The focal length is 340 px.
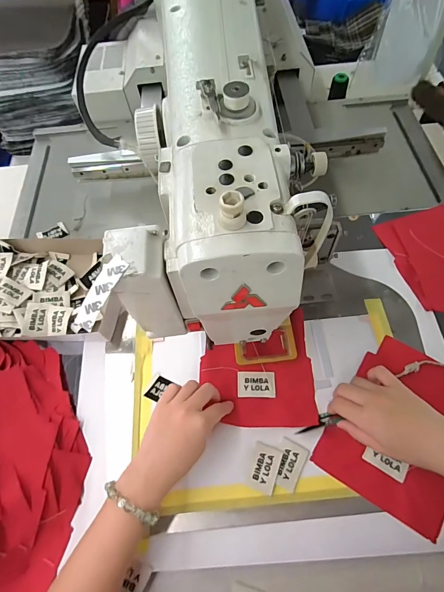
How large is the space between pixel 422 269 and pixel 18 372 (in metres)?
0.593

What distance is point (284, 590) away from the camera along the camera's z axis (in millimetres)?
362

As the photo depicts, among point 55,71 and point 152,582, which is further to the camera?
point 55,71

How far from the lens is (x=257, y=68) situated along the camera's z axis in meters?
0.346

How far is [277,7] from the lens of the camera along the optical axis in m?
0.723

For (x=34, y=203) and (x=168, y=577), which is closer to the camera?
(x=168, y=577)

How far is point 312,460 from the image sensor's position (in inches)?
15.76

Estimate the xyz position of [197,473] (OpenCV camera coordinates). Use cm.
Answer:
(-2.9, 20.9, 39.5)

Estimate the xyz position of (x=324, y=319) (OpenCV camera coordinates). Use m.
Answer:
(0.149, 0.034, 0.486)

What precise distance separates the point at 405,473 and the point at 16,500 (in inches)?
17.04

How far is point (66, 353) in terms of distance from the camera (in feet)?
1.675

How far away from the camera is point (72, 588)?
29.8 centimetres

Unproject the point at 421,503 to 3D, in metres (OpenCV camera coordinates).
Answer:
(0.224, 0.233, 0.369)

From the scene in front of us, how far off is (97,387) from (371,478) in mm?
368

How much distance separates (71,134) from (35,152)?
88mm

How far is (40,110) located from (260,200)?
81.1 centimetres

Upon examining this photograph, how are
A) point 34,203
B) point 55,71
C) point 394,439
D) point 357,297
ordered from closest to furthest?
1. point 394,439
2. point 357,297
3. point 34,203
4. point 55,71

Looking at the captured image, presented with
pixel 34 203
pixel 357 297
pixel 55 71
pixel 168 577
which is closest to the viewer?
pixel 168 577

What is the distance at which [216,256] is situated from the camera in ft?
0.796

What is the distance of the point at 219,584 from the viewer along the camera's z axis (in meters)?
0.363

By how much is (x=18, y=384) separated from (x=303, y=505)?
383 millimetres

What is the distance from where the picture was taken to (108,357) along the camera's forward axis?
19.40 inches
